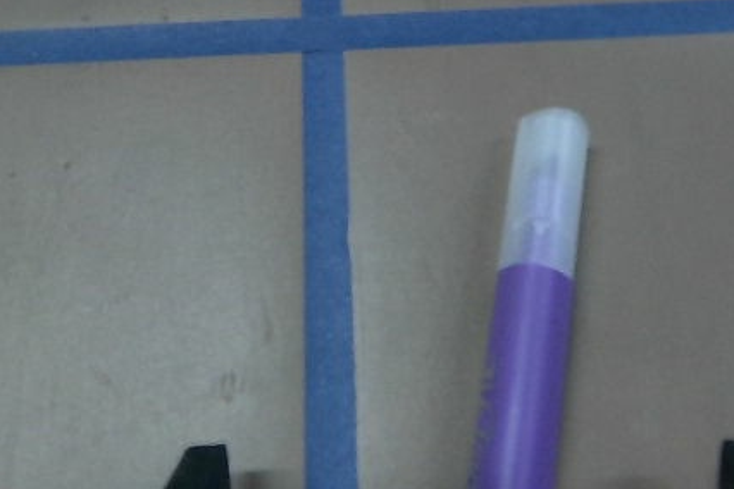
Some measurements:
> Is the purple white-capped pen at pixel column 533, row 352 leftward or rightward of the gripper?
Hmm, right.
